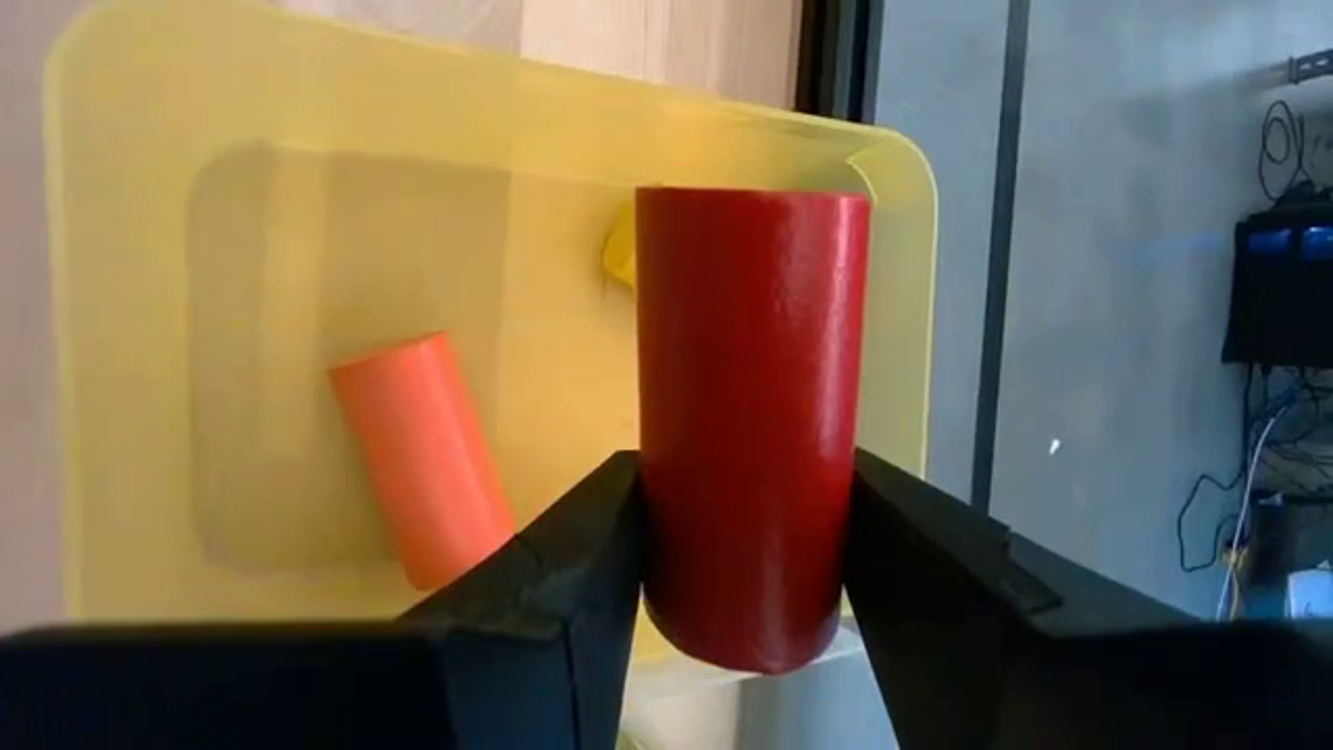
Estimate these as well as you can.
[request] If the photo were rotated 180 degrees, would the orange cylinder block seen at (x=428, y=469) be to the right or left of the red cylinder-shaped block seen at (x=752, y=396)?
Options: right | left
[reply] right
[request] If my eyes are on the red cylinder-shaped block seen at (x=752, y=396) and I'm where the camera is, should I glance left or right to spot the orange cylinder block seen at (x=428, y=469)?
Options: left | right
[reply] left
[request] With two side-by-side cameras at this spot, which would have the bigger pixel offset between views: the orange cylinder block seen at (x=428, y=469) or the red cylinder-shaped block seen at (x=752, y=396)?
Options: the orange cylinder block | the red cylinder-shaped block
[reply] the red cylinder-shaped block
